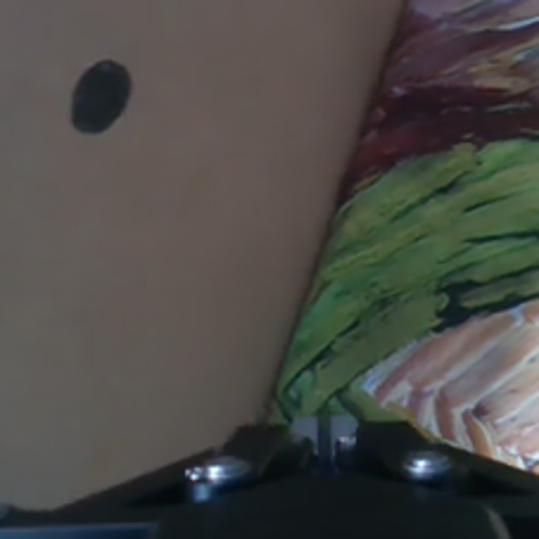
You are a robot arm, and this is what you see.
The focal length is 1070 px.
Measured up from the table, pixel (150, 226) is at 0.094 metres.
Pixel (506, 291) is 0.000 metres above the table.
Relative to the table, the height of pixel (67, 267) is 0.122 metres.
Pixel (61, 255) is 0.125 metres above the table.
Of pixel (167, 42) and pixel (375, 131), pixel (375, 131) is lower.
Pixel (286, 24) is 0.062 metres above the table.
